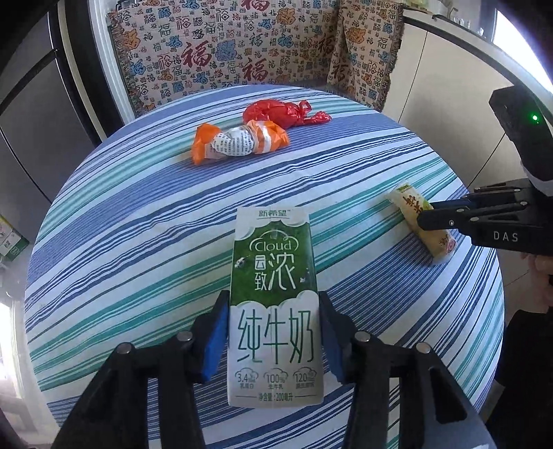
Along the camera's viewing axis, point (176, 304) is 14.0 cm out.
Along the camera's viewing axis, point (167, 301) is 14.0 cm out.
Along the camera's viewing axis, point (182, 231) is 17.0 cm out.
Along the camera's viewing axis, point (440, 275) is 15.5 cm out.
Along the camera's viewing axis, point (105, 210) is 18.0 cm out.
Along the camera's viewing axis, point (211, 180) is 19.9 cm out.
